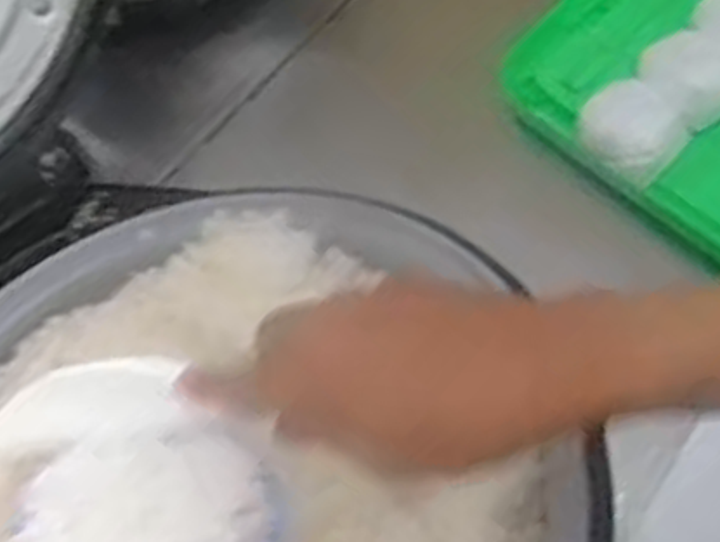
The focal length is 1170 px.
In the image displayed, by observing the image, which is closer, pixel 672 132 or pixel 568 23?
pixel 672 132

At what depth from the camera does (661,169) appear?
3.195 ft

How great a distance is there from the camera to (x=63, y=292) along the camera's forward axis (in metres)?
0.671

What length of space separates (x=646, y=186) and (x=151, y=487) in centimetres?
63.4

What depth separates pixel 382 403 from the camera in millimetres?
437

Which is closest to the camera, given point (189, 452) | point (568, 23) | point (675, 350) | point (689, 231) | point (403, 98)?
point (675, 350)

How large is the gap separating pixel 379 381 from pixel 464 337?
0.115ft

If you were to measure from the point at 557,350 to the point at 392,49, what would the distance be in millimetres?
861

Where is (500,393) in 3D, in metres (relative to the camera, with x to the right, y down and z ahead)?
(0.052, 0.045, 0.433)

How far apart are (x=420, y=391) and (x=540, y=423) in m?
0.046

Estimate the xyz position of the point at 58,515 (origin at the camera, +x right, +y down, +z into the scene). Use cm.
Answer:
(-10.7, 8.8, 45.0)

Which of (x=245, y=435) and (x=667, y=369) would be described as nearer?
(x=667, y=369)

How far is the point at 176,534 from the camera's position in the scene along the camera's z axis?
0.441 meters

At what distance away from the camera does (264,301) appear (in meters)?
0.654

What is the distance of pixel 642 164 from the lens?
0.988 metres

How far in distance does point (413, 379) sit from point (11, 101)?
1.116 ft

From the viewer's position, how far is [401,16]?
4.064 feet

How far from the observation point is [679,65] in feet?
3.328

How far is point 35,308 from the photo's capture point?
671 millimetres

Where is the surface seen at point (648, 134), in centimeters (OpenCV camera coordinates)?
(25.0, -11.8, 99.3)

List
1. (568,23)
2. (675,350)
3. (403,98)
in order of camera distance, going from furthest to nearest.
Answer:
1. (403,98)
2. (568,23)
3. (675,350)

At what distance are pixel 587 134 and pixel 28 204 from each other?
515 millimetres

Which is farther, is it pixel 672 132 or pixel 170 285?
pixel 672 132
